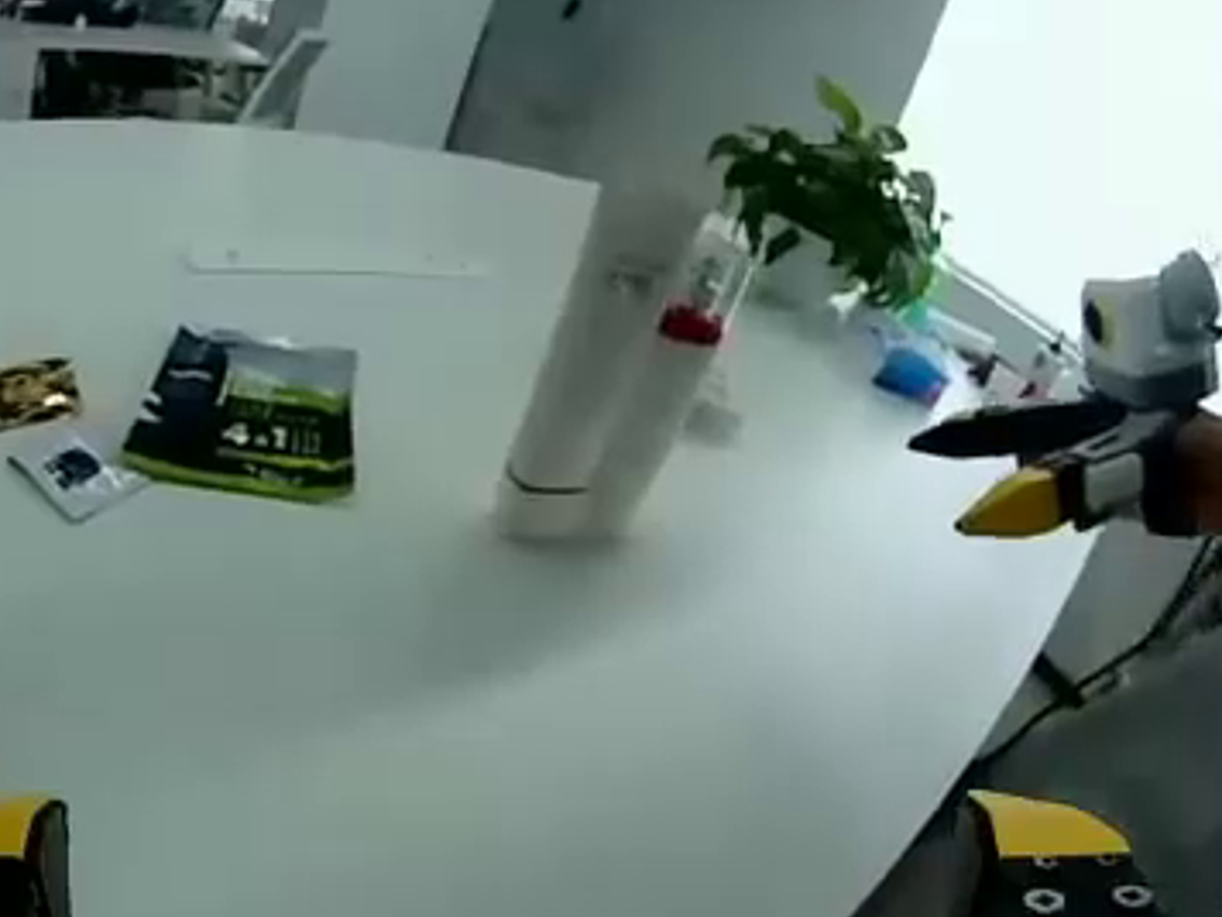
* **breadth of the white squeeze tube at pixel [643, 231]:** 3.8 cm
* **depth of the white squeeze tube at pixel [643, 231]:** 28.4 cm
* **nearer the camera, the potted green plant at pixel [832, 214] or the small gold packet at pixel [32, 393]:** the small gold packet
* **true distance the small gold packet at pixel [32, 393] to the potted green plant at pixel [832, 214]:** 100.5 cm
